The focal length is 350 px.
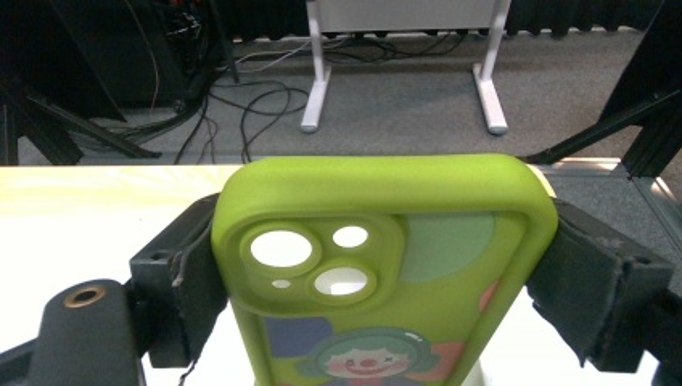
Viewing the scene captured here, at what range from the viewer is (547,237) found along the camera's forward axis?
0.246 feet

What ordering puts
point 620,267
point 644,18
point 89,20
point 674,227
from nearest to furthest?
1. point 620,267
2. point 674,227
3. point 89,20
4. point 644,18

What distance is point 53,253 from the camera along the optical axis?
31.3 centimetres

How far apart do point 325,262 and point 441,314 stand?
0.122ft

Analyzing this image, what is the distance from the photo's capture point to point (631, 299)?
0.063 meters

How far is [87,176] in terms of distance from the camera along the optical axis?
0.411 metres

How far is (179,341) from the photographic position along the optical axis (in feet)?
0.223

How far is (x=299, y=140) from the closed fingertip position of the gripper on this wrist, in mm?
1338

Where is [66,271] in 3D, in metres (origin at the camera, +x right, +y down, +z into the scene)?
(-0.235, 0.068, 0.299)

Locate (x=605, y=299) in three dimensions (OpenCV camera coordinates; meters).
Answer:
(0.050, 0.020, 0.066)

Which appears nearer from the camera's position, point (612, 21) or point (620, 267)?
point (620, 267)

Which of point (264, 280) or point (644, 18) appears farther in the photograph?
point (644, 18)

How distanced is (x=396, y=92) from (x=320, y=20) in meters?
0.453

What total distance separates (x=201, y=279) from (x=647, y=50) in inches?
51.33

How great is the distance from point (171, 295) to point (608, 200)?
142.3cm

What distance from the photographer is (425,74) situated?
169.2 cm

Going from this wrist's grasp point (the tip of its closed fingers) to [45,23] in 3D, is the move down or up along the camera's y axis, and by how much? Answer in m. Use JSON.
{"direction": "up", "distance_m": 0.523}

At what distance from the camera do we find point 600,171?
1.233 m

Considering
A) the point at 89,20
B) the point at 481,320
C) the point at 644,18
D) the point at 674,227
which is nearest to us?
the point at 481,320

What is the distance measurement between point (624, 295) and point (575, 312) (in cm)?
1.3

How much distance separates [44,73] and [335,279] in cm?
155.8

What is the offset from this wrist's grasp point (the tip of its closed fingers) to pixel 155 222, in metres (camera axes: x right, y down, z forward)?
(-0.184, 0.022, 0.218)

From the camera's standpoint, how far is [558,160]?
1169 mm

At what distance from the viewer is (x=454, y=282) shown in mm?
84

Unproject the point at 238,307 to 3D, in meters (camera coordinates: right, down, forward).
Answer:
(-0.025, 0.028, 0.085)

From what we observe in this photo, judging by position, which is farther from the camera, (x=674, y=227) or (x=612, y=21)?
(x=612, y=21)

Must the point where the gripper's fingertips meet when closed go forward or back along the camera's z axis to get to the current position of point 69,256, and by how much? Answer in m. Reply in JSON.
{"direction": "forward", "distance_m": 0.197}
